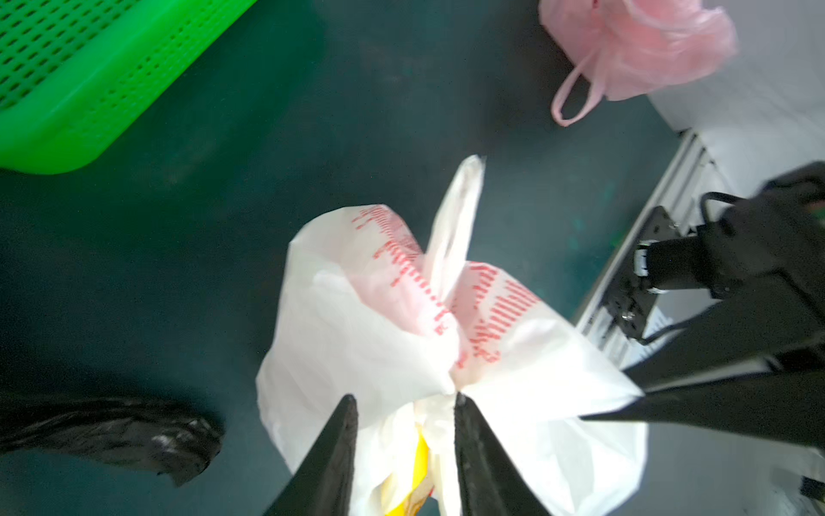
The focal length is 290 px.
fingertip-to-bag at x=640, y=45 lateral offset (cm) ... 23.5 to the right
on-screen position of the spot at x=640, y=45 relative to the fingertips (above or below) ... above
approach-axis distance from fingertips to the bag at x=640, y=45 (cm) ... 28.5
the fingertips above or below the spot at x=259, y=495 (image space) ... above
